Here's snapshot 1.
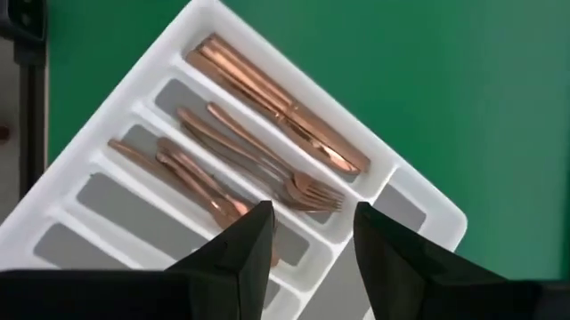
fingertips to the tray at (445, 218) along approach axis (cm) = 20.6
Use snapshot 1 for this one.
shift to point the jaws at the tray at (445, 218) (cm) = right: 18.3 and down: 13.1
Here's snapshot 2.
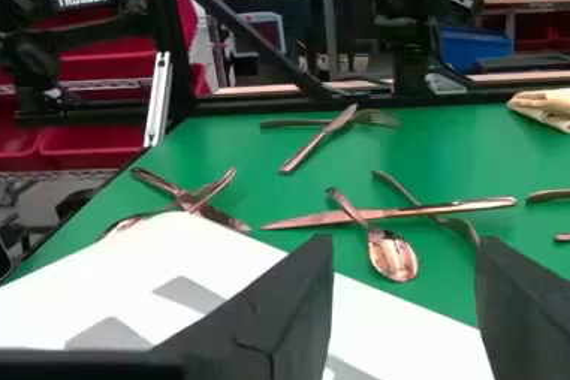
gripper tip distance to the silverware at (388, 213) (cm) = 33.3
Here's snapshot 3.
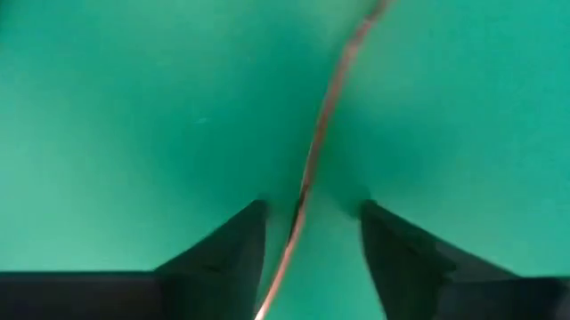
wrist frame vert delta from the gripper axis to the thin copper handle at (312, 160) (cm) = up: 1.9
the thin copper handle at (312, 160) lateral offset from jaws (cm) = left: 0.1
